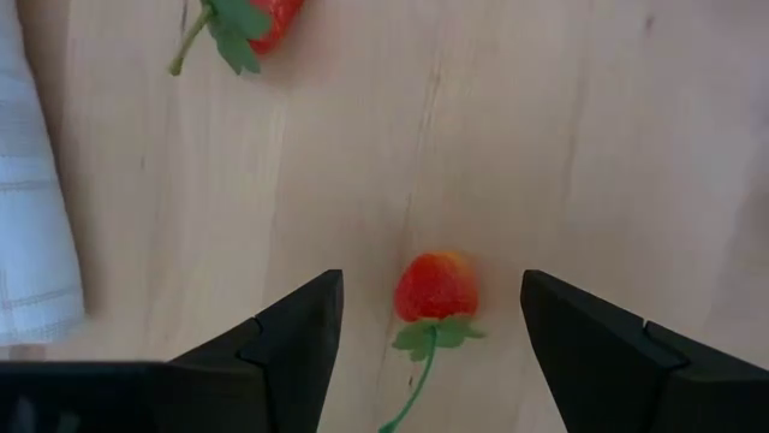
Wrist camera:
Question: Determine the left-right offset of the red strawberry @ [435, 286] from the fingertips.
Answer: Right 0.2 in.

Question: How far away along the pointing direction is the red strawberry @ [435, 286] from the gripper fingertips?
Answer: Around 0.5 in.

